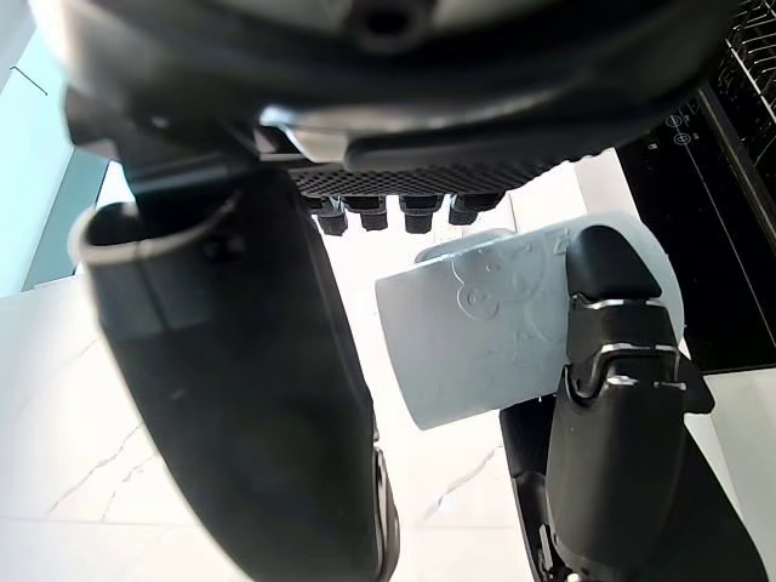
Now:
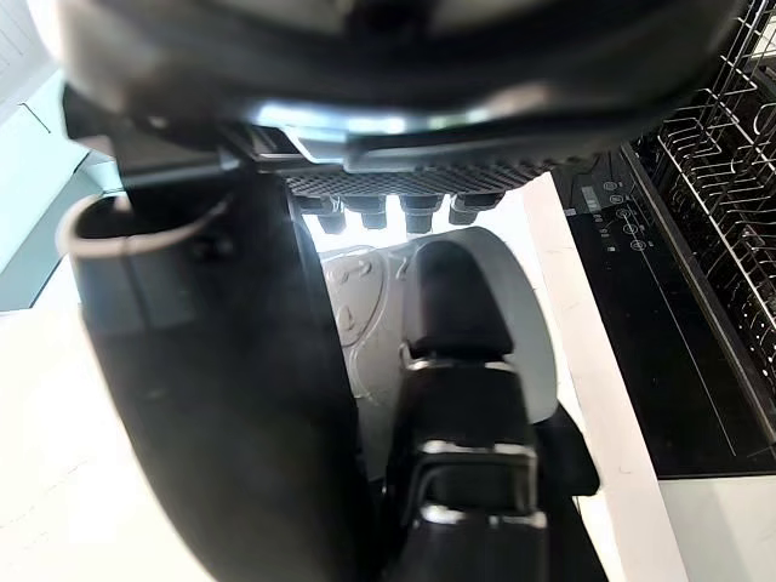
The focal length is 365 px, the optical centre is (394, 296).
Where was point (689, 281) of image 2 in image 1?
[737, 174]
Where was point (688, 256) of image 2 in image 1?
[737, 148]
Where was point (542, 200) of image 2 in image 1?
hidden
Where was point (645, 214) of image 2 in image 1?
[690, 102]
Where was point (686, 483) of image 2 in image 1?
[727, 375]
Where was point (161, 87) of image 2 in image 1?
on the gripper
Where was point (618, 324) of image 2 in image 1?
[660, 227]
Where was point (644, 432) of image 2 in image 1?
[685, 331]
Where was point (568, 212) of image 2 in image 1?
hidden
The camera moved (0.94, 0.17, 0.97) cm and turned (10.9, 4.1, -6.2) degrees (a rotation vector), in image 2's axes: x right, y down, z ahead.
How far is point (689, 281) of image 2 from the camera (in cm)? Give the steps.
Match in image 1: (737, 174)
Lens distortion: small
Corrected for the turn = (737, 174) rotated by (-10.9, -4.1, 6.2) degrees = (687, 285)
Shift in y = 285 − 281 = 4 px, too small to triangulate
Estimated depth ≈ 37.7 cm
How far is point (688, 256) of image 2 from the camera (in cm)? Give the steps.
Match in image 1: (737, 148)
Lens distortion: small
Corrected for the turn = (737, 148) rotated by (-10.9, -4.1, 6.2) degrees = (686, 262)
Shift in y = 262 − 256 = 6 px, too small to triangulate
Estimated depth ≈ 39.4 cm
